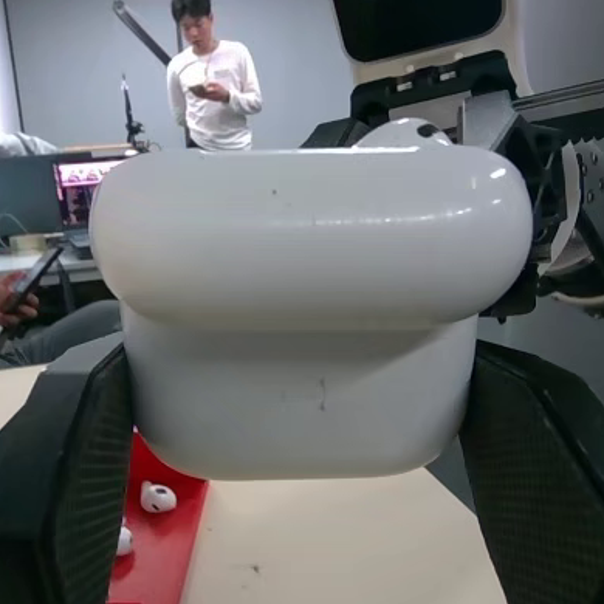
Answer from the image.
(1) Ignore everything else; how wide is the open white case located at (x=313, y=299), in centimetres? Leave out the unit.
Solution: 4.9
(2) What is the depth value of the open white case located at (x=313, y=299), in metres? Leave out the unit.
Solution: 0.074
